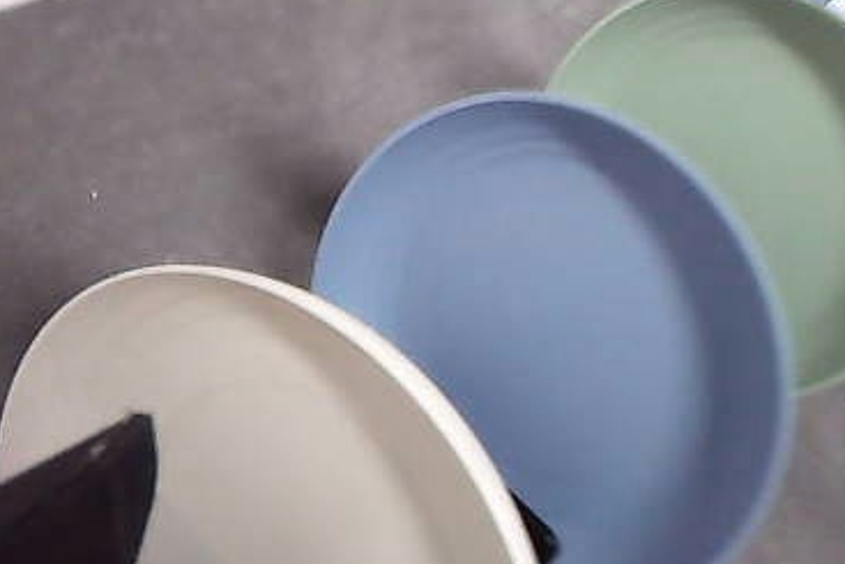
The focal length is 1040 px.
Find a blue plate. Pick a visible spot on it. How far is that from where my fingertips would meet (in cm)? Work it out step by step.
Where the fingertips would meet: pixel (509, 443), depth ≈ 13.3 cm
Blue plate: pixel (551, 263), depth ≈ 40.8 cm
Ahead = object depth - fingertip depth = 40.8 - 13.3 = 27.5 cm
Right of the fingertips ≈ 1.6 cm
Down from the fingertips ≈ -1.5 cm
Total distance = sqrt(ahead^2 + right^2 + down^2) = sqrt(27.5^2 + 1.6^2 + (-1.5)^2) = 27.6 cm
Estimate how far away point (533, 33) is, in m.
0.73
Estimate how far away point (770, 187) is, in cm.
49.3
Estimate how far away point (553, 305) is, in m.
0.41
